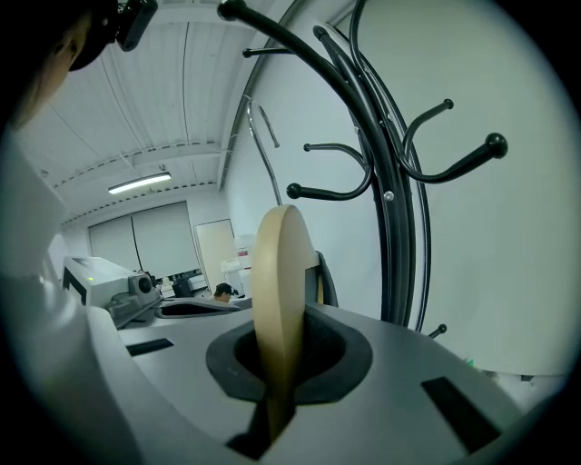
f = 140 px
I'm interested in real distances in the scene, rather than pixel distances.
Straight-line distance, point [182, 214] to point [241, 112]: 3.09 m.
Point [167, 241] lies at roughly 2.89 m from the camera.
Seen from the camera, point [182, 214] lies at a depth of 3.09 m.
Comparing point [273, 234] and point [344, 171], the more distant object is point [344, 171].
